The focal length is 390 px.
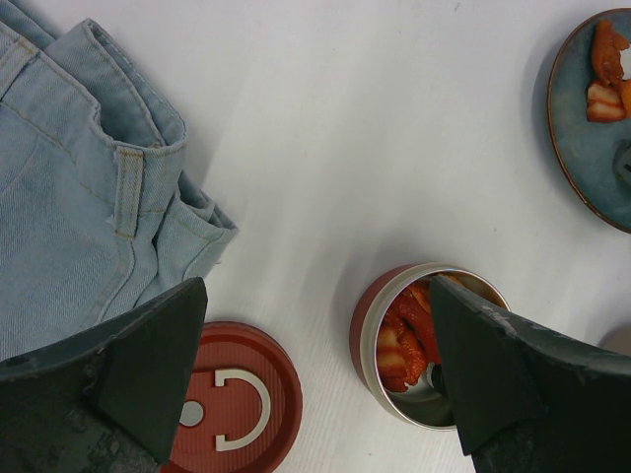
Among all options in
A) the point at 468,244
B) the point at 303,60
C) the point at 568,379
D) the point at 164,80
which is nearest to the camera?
the point at 568,379

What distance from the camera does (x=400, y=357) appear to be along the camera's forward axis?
0.850ft

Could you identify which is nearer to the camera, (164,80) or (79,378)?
(79,378)

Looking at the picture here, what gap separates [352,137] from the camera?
12.21 inches

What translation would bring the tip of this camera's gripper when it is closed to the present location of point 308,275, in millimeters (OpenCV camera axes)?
(-8, 11, 145)

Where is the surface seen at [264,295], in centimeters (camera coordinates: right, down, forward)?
(-4.2, 4.4, 28.6)

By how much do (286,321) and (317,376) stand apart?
4.9cm

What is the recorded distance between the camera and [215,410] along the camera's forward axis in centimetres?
25.7

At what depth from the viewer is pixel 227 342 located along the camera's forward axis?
265 mm

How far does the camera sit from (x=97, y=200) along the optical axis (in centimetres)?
21.3

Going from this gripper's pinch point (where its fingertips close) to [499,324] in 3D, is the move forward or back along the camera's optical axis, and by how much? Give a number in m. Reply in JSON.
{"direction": "back", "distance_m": 0.055}

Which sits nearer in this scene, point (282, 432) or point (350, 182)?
point (282, 432)

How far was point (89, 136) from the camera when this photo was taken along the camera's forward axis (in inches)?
7.88

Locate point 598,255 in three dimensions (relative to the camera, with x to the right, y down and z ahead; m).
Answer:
(0.262, 0.019, 0.359)

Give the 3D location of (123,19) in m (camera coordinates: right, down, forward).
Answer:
(-0.143, -0.156, 0.274)

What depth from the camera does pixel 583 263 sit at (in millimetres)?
354

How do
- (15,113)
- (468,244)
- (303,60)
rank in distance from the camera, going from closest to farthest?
(15,113), (303,60), (468,244)

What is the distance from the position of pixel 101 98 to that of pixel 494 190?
0.312 metres

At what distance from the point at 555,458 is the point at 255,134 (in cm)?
26.7

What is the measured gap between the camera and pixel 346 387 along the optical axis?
0.296 m

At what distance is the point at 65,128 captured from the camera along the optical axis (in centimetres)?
23.0

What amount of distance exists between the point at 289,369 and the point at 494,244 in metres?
0.204

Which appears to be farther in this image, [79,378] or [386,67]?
[386,67]

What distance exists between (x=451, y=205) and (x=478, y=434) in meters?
0.247

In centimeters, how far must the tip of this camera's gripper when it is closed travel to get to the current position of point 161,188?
11.5

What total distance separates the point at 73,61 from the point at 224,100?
9.6cm

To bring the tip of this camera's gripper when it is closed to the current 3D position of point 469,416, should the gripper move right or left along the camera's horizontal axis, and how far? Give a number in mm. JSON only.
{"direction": "right", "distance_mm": 45}
